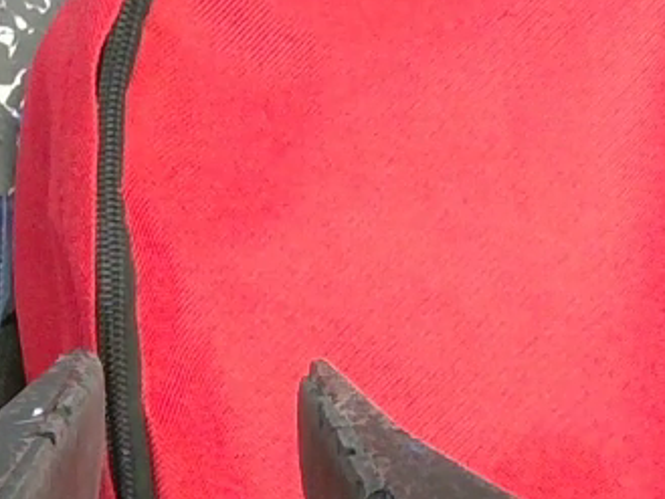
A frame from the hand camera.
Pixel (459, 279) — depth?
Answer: roughly 228 millimetres
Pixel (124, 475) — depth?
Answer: roughly 178 millimetres
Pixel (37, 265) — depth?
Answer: roughly 216 millimetres
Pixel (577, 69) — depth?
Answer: roughly 247 millimetres
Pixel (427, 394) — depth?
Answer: roughly 223 millimetres
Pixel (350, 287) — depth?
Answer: roughly 214 millimetres
